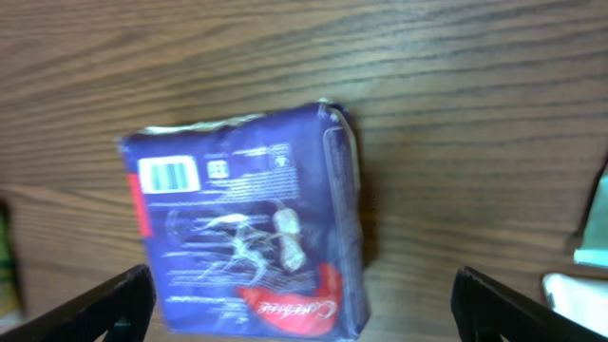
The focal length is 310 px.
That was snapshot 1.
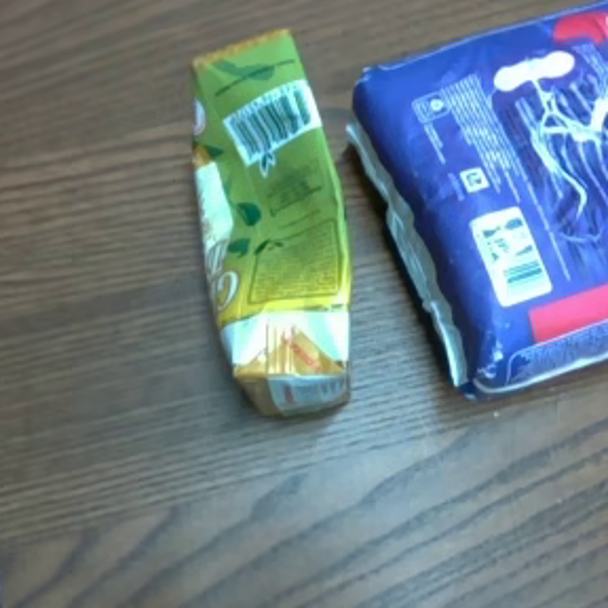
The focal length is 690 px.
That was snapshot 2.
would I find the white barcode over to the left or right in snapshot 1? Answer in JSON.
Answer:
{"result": "left"}
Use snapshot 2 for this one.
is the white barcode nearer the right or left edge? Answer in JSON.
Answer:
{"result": "right"}
